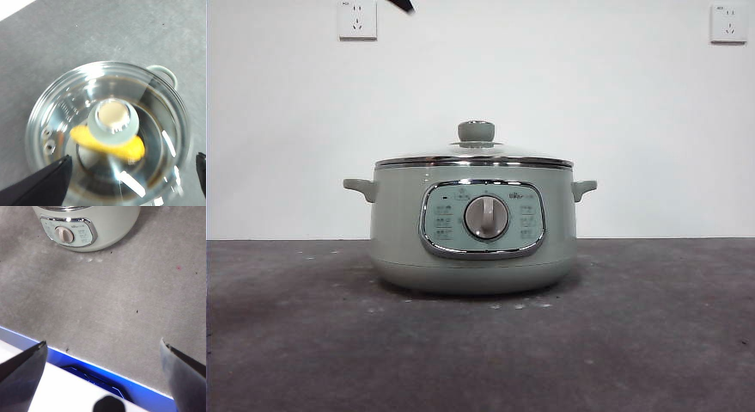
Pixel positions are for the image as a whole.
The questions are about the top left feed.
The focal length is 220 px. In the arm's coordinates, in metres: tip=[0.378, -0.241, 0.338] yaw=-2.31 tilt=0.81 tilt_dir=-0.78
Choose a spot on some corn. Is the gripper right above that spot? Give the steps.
Corn: at (131, 149)
Going straight down, the gripper lands at: (128, 197)
Gap right in the image ≈ 0.004 m
Gap up in the image ≈ 0.078 m
Image right, in the arm's axes = (cos(yaw), sin(yaw)) = (cos(-2.31), sin(-2.31)) = (-0.674, -0.739)
Image up, in the arm's axes = (-sin(yaw), cos(yaw)) = (0.739, -0.674)
Move = gap right × image right + gap up × image up = 0.004 × (-0.674, -0.739) + 0.078 × (0.739, -0.674) = (0.055, -0.056) m
Goal = tip + move = (0.378, -0.241) + (0.055, -0.056) = (0.433, -0.297) m
Distance to move = √(0.055² + (-0.056)²) = 0.078 m
Lined up (within 0.02 m)? 0.078 ≥ 0.02, so no
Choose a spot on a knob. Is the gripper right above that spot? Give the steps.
Knob: at (111, 121)
Going straight down, the gripper lands at: (128, 197)
Gap right in the image ≈ -0.024 m
Gap up in the image ≈ 0.084 m
Image right, in the arm's axes = (cos(yaw), sin(yaw)) = (cos(-2.31), sin(-2.31)) = (-0.674, -0.739)
Image up, in the arm's axes = (-sin(yaw), cos(yaw)) = (0.739, -0.674)
Move = gap right × image right + gap up × image up = -0.024 × (-0.674, -0.739) + 0.084 × (0.739, -0.674) = (0.078, -0.039) m
Goal = tip + move = (0.378, -0.241) + (0.078, -0.039) = (0.456, -0.280) m
Distance to move = √(0.078² + (-0.039)²) = 0.087 m
Lined up (within 0.02 m)? 0.087 ≥ 0.02, so no
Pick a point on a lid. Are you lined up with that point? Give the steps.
Lid: at (63, 117)
Going straight down, the gripper lands at: (128, 197)
Gap right in the image ≈ -0.107 m
Gap up in the image ≈ 0.125 m
Image right, in the arm's axes = (cos(yaw), sin(yaw)) = (cos(-2.31), sin(-2.31)) = (-0.674, -0.739)
Image up, in the arm's axes = (-sin(yaw), cos(yaw)) = (0.739, -0.674)
Move = gap right × image right + gap up × image up = -0.107 × (-0.674, -0.739) + 0.125 × (0.739, -0.674) = (0.164, -0.005) m
Goal = tip + move = (0.378, -0.241) + (0.164, -0.005) = (0.542, -0.246) m
Distance to move = √(0.164² + (-0.005)²) = 0.164 m
Lined up (within 0.02 m)? 0.164 ≥ 0.02, so no
